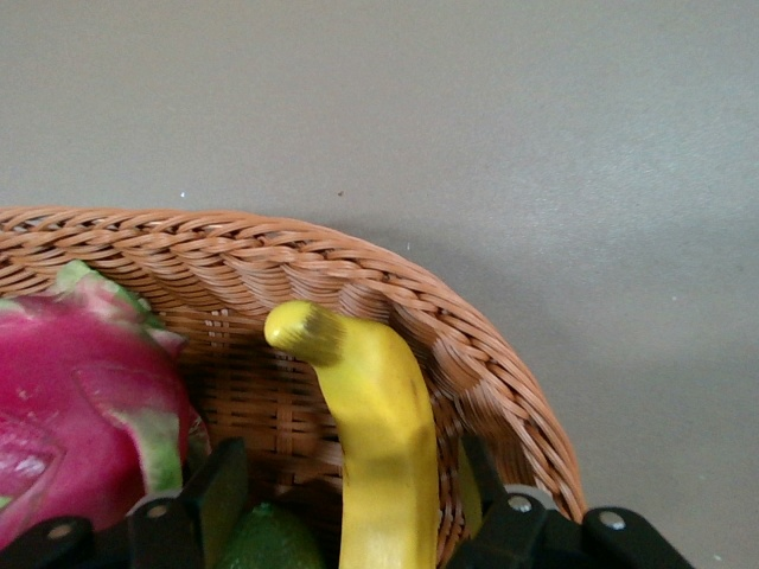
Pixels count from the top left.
(1) What's the horizontal offset of the green fruit near (269, 538) from the tool tip in this view?
1: 3.4 centimeters to the right
2: 3.4 centimeters to the left
Solution: 2: 3.4 centimeters to the left
(2) What's the horizontal offset of the dragon fruit near (99, 417) from the tool tip in this view?
1: 8.6 centimeters to the left
2: 8.6 centimeters to the right
Solution: 1: 8.6 centimeters to the left
(3) What's the horizontal offset of the basket near (211, 272) from the tool tip in this view?
1: 5.9 centimeters to the right
2: 5.9 centimeters to the left
Solution: 2: 5.9 centimeters to the left
(4) What's the horizontal offset of the banana near (372, 385) from the tool tip in this view? Measure in centimeters.
Solution: 0.7 centimeters to the right
